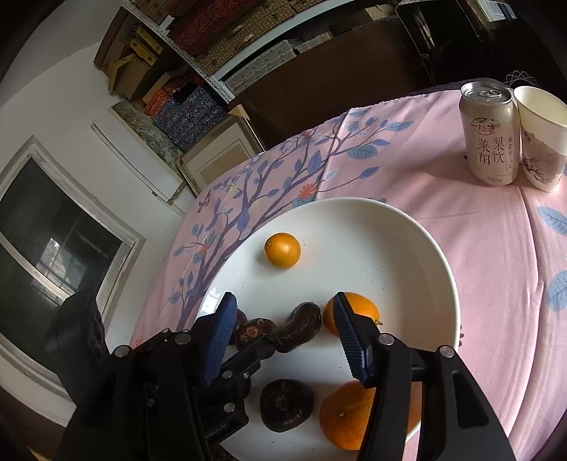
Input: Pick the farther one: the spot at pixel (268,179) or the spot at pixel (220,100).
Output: the spot at pixel (220,100)
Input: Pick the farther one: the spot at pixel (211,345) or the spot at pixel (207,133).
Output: the spot at pixel (207,133)
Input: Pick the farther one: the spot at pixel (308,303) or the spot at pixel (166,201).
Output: the spot at pixel (166,201)
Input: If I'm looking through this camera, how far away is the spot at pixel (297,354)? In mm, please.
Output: 170 millimetres
